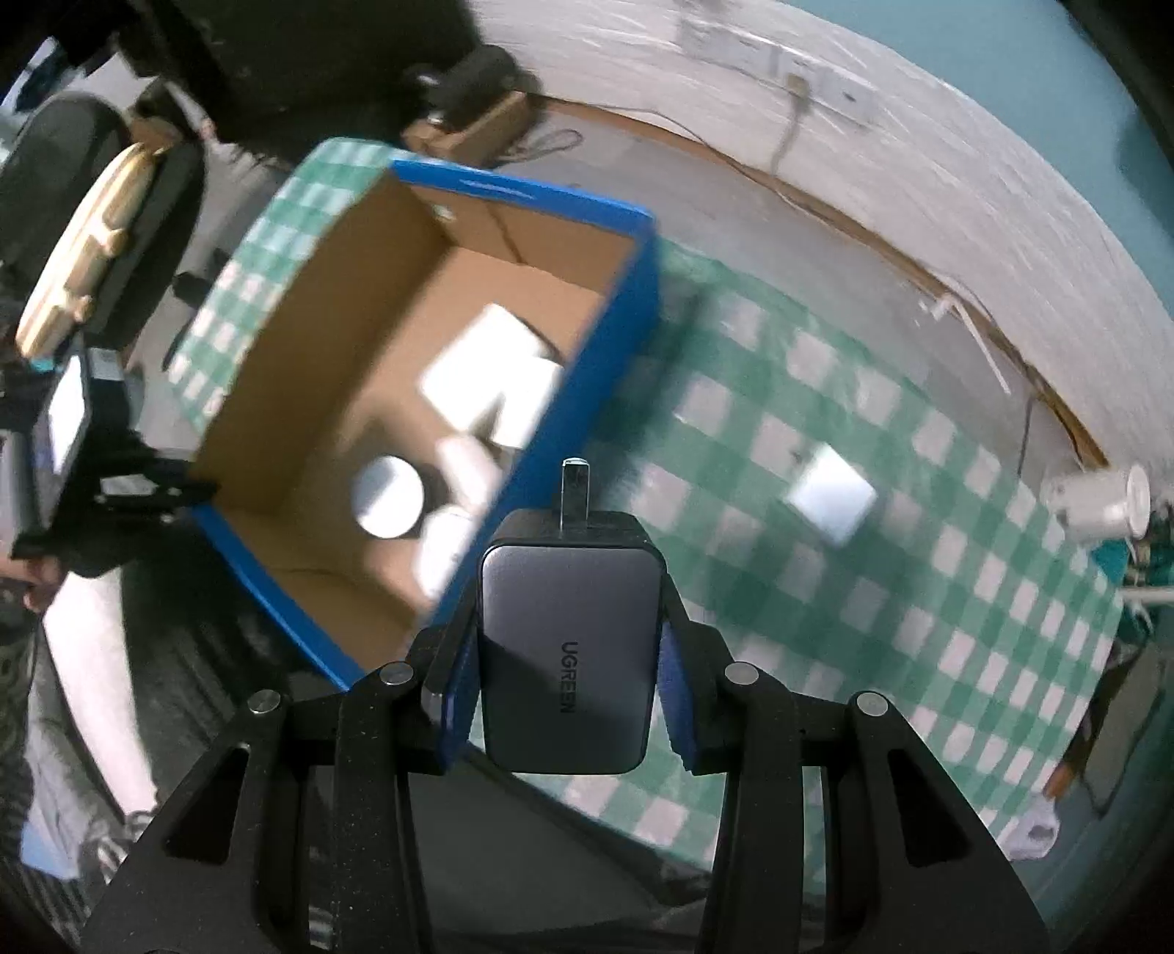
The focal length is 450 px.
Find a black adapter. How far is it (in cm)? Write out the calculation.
Position in the image: (569, 581)
Endpoints: (479, 609), (660, 624)
Span in pixels = √((660 − 479)² + (624 − 609)²) = 182 px
Real span ≈ 3.9 cm
Distance from the camera = focal length × real span / span in pixels = 450 × 3.9 / 182 = 9.6 cm
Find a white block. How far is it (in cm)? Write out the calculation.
Position in the image: (467, 379)
Endpoints: (439, 412), (520, 321)
Span in pixels = √((520 − 439)² + (412 − 321)²) = 122 px
Real span ≈ 8.6 cm
Distance from the camera = focal length × real span / span in pixels = 450 × 8.6 / 122 = 31.7 cm
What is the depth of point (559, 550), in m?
0.093
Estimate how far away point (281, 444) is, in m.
0.320
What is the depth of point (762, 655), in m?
0.277
